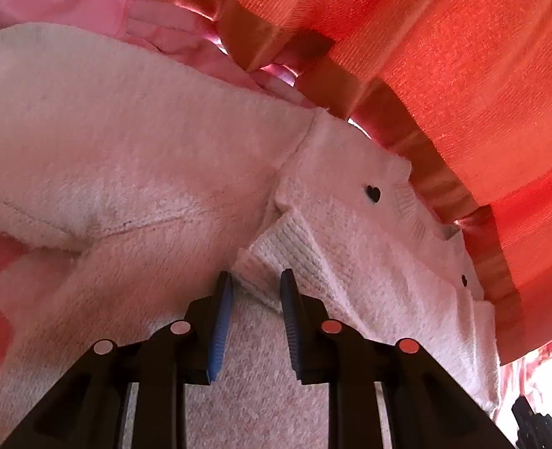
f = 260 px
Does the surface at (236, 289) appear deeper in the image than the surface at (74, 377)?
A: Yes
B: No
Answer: A: Yes
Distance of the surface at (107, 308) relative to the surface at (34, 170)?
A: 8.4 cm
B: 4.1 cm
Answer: A: 8.4 cm
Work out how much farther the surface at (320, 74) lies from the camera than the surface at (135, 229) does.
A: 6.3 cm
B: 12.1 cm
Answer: B: 12.1 cm
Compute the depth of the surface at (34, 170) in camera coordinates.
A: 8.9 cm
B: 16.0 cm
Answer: A: 8.9 cm
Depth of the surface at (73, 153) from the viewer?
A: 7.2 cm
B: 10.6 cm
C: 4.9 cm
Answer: B: 10.6 cm
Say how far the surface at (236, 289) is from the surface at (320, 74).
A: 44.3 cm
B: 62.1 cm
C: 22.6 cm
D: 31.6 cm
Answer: C: 22.6 cm
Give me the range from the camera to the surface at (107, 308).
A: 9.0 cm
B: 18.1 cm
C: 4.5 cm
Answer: A: 9.0 cm
